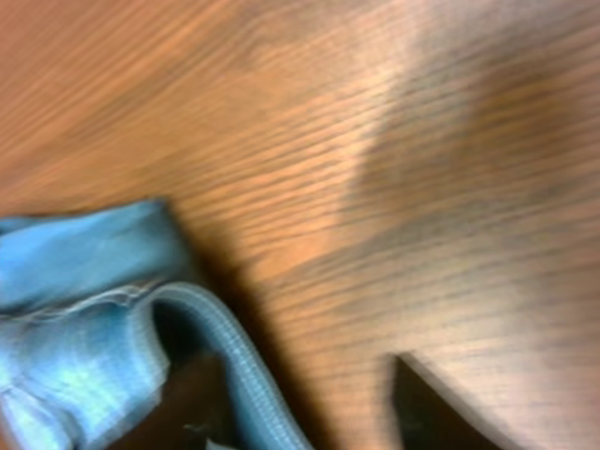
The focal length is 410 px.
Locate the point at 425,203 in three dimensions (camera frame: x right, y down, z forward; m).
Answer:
(0.049, -0.008, 0.159)

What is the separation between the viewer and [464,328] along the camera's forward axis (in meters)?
0.171

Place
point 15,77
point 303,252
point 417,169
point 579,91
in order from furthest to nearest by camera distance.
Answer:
point 15,77 → point 303,252 → point 417,169 → point 579,91

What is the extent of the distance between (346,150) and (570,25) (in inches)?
3.25

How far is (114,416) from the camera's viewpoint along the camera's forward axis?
18.3cm

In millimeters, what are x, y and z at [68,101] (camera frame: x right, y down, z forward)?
(-121, -65, 214)

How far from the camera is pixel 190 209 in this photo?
206mm

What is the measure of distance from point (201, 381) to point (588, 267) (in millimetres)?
139

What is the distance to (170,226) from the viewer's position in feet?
0.701

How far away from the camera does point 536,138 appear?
0.137 m

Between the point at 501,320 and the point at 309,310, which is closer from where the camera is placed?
the point at 501,320

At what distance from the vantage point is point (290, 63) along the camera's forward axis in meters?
0.161

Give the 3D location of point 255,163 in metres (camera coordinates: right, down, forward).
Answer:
(-0.020, -0.028, 0.183)

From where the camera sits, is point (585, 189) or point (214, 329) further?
point (214, 329)

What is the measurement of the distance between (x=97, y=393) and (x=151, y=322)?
4.4cm

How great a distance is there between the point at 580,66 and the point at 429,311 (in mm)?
105

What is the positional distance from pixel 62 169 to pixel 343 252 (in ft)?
0.556

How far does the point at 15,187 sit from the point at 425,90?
0.250m

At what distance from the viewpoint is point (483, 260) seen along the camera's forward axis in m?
0.158

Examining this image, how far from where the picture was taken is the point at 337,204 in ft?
0.572

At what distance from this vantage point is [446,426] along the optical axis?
6.1cm

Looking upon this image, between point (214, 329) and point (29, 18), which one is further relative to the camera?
point (29, 18)

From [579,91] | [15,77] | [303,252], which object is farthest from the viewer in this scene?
[15,77]
